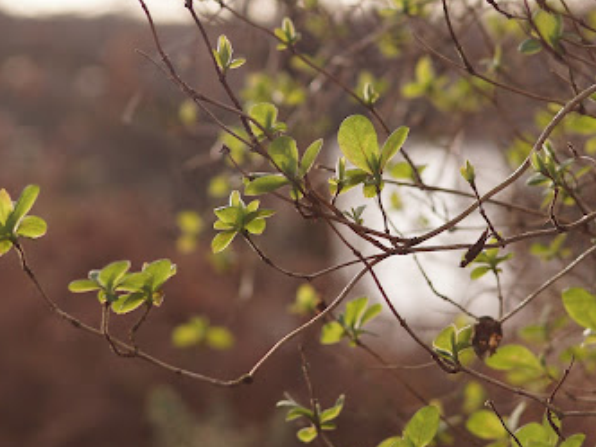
The longest measurement of the leaf pair at (126, 284) is around 4.8 centimeters.
By my estimate, the leaf pair at (126, 284) is 63.3 centimeters from the camera.
